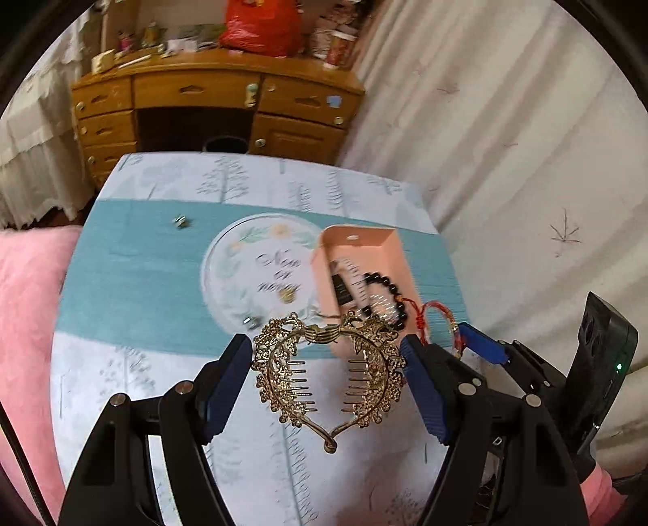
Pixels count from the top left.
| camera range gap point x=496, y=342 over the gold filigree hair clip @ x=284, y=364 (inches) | 2.4 |
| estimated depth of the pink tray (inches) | 14.9 |
